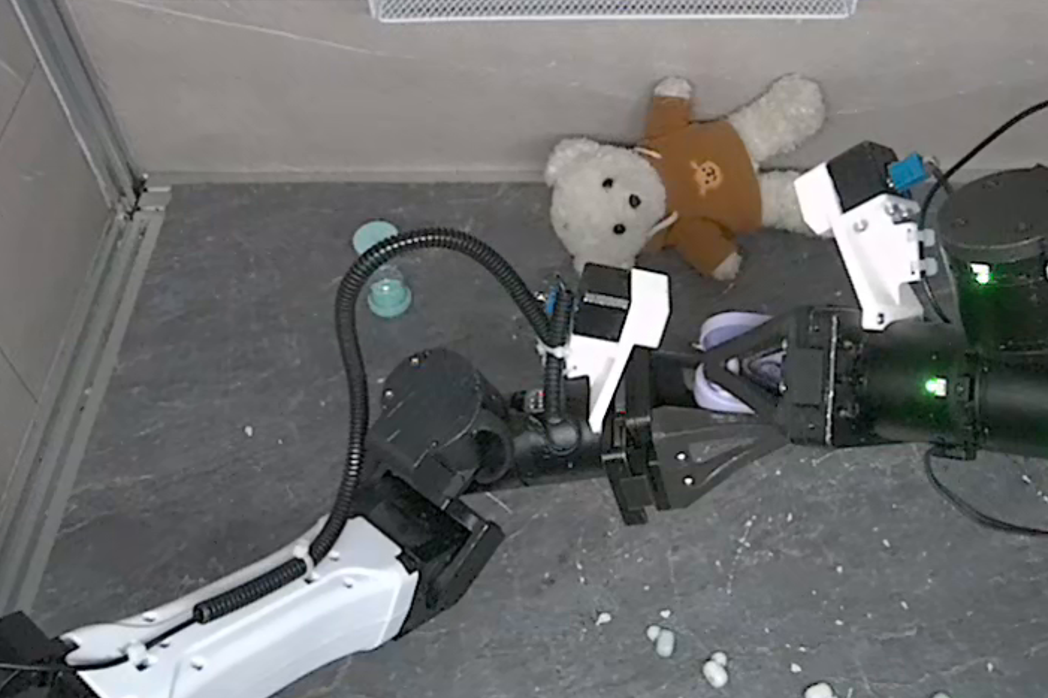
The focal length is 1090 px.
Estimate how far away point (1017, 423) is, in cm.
46.2
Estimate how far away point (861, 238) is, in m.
0.536
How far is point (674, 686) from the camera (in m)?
0.876
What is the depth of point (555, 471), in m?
0.624
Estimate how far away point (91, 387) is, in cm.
107.3
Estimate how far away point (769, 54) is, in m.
1.148
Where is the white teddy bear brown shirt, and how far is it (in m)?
(610, 204), 1.089 m
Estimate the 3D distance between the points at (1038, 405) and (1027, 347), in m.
0.035
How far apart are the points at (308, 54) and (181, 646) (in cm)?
76.8
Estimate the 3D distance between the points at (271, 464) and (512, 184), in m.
0.413
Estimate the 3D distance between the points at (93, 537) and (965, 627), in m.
0.755
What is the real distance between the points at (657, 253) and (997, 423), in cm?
69.1
